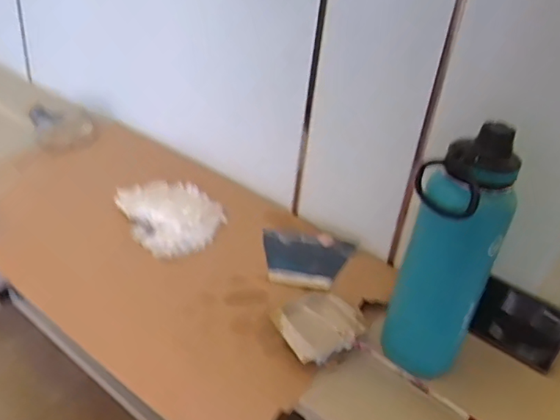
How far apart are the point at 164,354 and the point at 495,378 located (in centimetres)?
41.1

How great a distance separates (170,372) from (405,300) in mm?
291

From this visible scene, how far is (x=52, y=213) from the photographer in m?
0.81

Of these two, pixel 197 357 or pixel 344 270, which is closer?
pixel 197 357

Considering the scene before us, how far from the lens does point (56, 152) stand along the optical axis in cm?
91.3

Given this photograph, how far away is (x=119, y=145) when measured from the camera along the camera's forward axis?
3.057 ft

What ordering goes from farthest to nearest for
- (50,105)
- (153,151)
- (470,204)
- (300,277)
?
(50,105) > (153,151) > (300,277) > (470,204)

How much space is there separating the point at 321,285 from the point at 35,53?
885mm

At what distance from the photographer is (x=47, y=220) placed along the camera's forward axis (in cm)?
80.0

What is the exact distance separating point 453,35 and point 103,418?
912mm

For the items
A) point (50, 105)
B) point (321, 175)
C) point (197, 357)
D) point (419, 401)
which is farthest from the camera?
point (50, 105)

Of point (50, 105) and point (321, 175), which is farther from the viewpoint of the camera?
point (50, 105)

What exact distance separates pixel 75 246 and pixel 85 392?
1.291 feet

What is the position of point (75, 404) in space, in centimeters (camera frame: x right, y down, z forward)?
(-39.1, 37.2, 103.3)

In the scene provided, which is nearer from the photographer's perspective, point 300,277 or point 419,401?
point 419,401

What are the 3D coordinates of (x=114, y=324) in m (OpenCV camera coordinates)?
(-0.213, 0.147, 0.693)

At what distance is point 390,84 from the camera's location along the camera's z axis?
60.8 centimetres

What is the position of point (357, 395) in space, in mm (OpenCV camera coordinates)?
(85, 202, 589)

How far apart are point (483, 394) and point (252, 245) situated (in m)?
0.36

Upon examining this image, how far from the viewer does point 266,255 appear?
0.76 metres

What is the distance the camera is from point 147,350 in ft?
2.17

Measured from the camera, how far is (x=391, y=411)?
576 millimetres

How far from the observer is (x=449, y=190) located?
513 mm
